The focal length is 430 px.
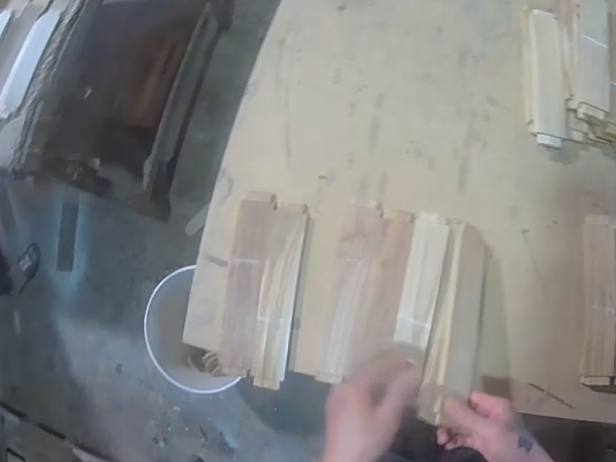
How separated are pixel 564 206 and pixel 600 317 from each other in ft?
0.540

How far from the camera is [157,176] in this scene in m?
1.351

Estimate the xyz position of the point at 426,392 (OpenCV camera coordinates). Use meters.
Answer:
(0.122, 0.170, 0.413)

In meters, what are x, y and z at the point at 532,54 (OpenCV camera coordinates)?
(0.316, -0.276, 0.534)

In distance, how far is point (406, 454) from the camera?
0.597 m

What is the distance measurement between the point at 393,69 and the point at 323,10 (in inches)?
6.15

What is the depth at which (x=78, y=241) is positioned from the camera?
1459 millimetres

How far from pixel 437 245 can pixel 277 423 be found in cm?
98.9

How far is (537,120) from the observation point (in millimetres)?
520

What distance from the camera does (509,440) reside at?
1.169 ft

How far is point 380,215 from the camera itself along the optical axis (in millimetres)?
538

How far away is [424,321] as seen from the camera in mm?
504

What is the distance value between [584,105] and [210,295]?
56.1 cm

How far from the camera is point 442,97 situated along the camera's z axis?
0.553 metres

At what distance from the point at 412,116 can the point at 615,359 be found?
0.441 m

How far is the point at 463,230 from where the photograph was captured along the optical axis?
487 mm

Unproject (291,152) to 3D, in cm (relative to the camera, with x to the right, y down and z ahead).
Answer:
(-2.3, -10.5, 56.7)
